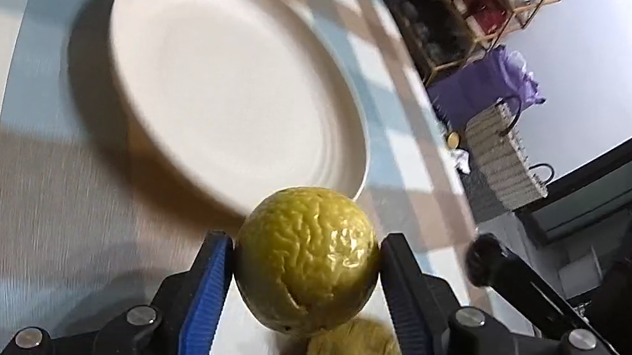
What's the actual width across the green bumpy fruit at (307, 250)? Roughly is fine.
4 cm

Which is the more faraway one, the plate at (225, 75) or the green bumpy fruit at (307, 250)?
the plate

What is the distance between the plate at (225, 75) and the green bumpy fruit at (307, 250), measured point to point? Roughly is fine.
21 cm

